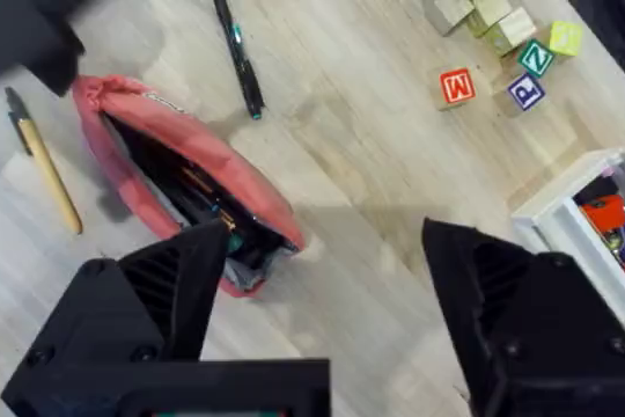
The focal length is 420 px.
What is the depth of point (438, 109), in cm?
42.9
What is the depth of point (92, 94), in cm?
30.5
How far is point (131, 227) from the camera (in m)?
0.406
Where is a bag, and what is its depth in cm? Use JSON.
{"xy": [185, 183], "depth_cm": 37.1}
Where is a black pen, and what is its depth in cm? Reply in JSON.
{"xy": [244, 71], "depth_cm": 40.6}
